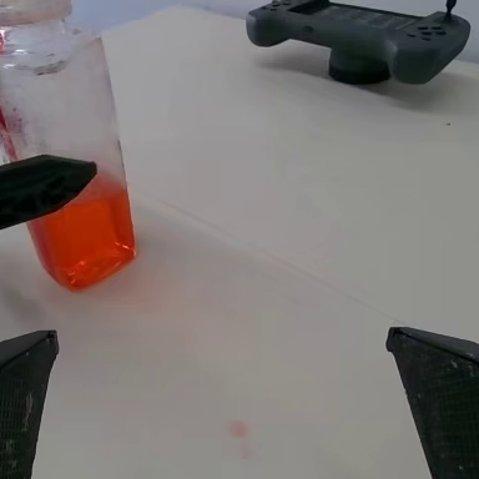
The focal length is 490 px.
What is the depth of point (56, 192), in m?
0.24
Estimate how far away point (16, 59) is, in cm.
20.2
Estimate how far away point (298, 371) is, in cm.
23.4
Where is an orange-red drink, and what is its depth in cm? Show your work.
Pixel: (81, 237)
Endpoints: (44, 267), (129, 208)
Apparent size = √((129 − 44)² + (267 − 208)²) = 103 px
Real size ≈ 6.0 cm
Distance = focal length × real size / apparent size = 490 × 6.0 / 103 = 28.5 cm
